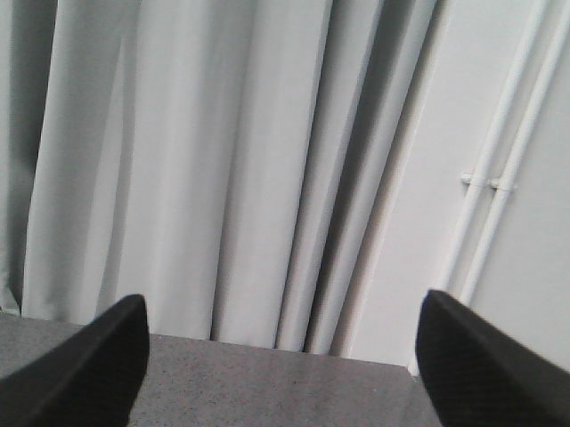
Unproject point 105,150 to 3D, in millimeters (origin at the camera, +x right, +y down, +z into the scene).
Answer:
(-274, -80, 656)

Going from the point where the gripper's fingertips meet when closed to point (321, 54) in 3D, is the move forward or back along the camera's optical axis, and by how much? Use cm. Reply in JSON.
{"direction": "forward", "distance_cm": 50.7}

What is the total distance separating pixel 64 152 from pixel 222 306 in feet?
1.12

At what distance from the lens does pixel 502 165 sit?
68.9cm

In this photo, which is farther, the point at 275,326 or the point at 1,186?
the point at 275,326

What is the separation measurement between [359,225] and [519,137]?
27.8cm

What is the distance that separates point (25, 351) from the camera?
601mm

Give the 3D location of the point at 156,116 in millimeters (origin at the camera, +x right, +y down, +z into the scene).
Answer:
(-196, -129, 647)

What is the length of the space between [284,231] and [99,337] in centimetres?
60.3

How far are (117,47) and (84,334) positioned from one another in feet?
2.02

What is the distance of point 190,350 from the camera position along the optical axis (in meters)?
0.69

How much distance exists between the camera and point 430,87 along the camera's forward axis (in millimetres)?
658

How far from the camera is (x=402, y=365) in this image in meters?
0.78

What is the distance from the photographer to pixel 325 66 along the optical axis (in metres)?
0.64

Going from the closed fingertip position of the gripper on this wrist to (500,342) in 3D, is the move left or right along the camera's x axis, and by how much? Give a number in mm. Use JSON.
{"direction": "right", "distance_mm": 41}

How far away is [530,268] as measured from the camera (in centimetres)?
75.1

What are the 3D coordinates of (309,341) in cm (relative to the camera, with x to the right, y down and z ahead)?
(3.7, 24.4, 77.7)

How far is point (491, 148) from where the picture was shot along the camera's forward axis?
67.0 cm

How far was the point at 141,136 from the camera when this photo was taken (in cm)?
65.6

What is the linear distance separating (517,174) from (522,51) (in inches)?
7.41

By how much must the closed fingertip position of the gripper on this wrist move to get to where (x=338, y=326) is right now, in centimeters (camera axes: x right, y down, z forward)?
(8.9, 18.6, 66.3)

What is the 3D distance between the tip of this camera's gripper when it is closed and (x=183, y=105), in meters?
0.55

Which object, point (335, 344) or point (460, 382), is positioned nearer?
point (460, 382)

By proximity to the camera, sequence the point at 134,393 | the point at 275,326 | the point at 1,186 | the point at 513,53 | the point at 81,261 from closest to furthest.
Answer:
the point at 134,393 < the point at 1,186 < the point at 513,53 < the point at 81,261 < the point at 275,326

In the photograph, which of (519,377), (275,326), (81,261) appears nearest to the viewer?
(519,377)

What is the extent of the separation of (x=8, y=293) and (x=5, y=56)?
0.34 metres

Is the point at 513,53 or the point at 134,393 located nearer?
the point at 134,393
